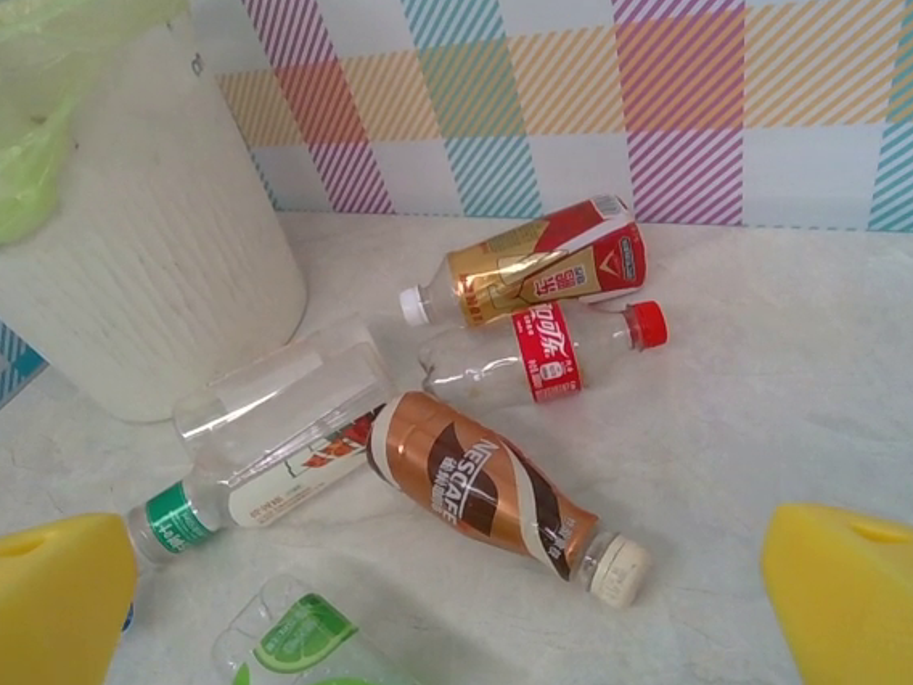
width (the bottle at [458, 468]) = 5 cm
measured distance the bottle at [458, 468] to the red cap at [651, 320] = 16 cm
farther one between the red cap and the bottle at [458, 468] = The red cap
